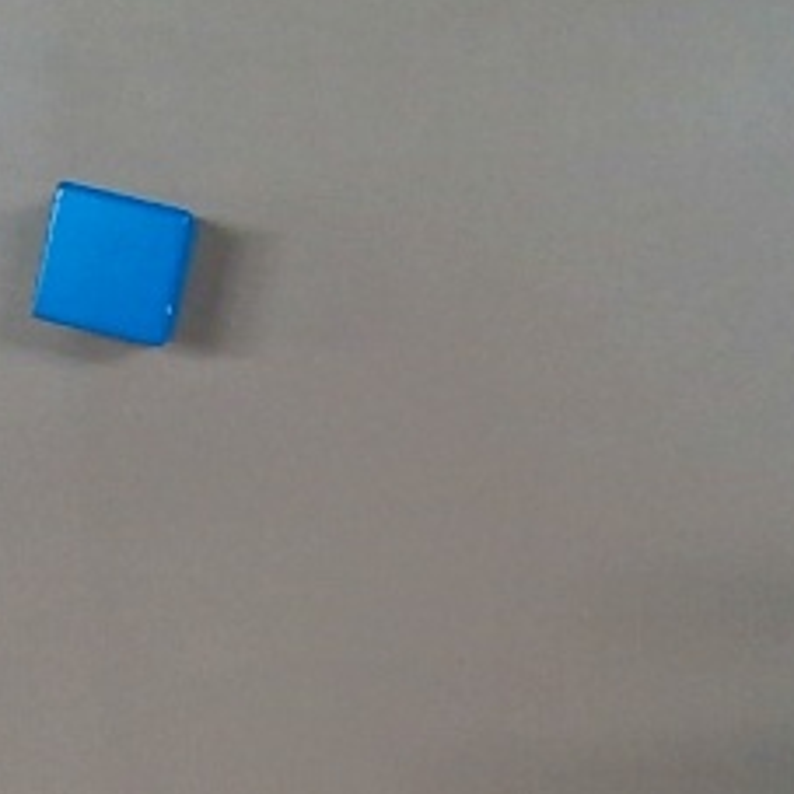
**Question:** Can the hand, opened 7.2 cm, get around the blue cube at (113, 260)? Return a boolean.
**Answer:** true

